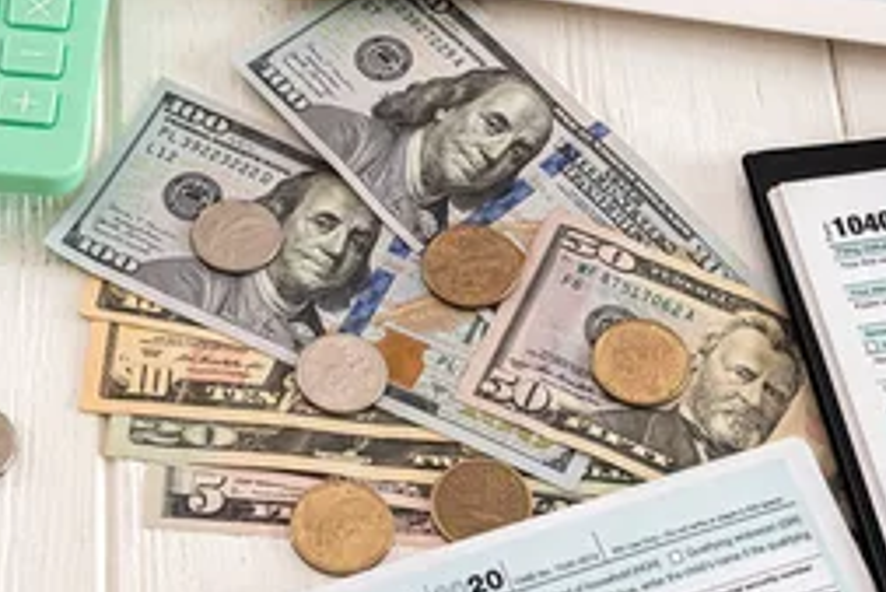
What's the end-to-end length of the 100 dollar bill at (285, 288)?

6.2 in

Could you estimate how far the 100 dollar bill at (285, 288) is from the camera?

34.7 in

